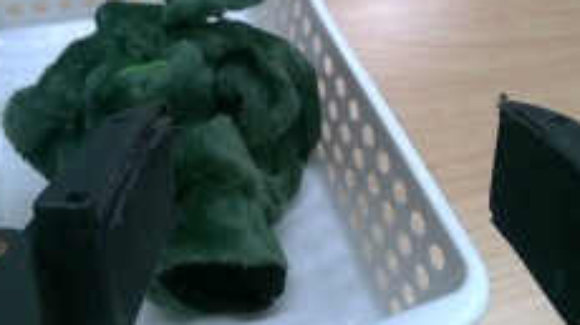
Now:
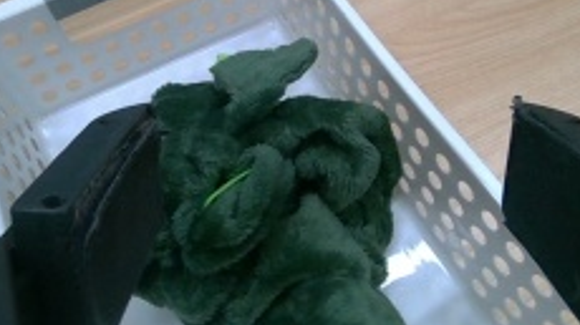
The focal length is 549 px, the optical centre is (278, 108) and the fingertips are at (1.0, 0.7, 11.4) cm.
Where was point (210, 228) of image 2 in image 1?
[117, 88]
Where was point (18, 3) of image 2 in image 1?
out of view
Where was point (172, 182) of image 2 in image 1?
[96, 51]
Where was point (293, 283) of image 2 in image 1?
[187, 183]
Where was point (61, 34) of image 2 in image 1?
out of view
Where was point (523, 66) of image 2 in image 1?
[460, 90]
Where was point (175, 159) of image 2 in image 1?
[106, 37]
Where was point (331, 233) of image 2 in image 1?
[233, 146]
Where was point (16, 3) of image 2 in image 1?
out of view
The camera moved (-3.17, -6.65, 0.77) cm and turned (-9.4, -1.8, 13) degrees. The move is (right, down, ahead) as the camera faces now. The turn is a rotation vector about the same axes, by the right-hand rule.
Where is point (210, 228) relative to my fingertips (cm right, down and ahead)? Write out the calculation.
Same point in image 1: (117, 88)
Lens distortion: small
With the camera's turn undone = (117, 88) rotated by (9.4, 1.8, -13) degrees = (123, 33)
Shift in y = 33 - 228 = -195 px
Pixels from centre = 33 - 108 = -75 px
Depth = (focal length × move down - pixels from centre × move ahead) / shift = (549 × (-6.65) - (-75) × 0.77) / (-195) = (-3650.85 - (-57.75)) / (-195) = -3593.1 / (-195) = 18.4 cm
Right of the camera = (x - centre x) × depth / focal length = (210 - 278) × 18.4 / 549 = -2.3 cm
Down from the camera = (y - centre y) × depth / focal length = (228 - 108) × 18.4 / 549 = 4.0 cm
Offset = (right, down, depth) - fingertips = (-2.3, 4.0, 18.4) - (1.0, 0.7, 11.4) = (-3.3, 3.3, 7.0) cm
Between the fingers? no
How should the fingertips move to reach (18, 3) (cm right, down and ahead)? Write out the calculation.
Same point in image 1: out of view, so can't triangulate
Depth ≈ 26.1 cm
Right of the camera = (x - centre x) × depth / focal length = (18 - 278) × 26.1 / 549 = -12.4 cm
Down from the camera = (y - centre y) × depth / focal length = (3 - 108) × 26.1 / 549 = -5.0 cm
Offset = (right, down, depth) - fingertips = (-12.4, -5.0, 26.1) - (1.0, 0.7, 11.4) = (-13.4, -5.7, 14.7) cm
Between the fingers? no
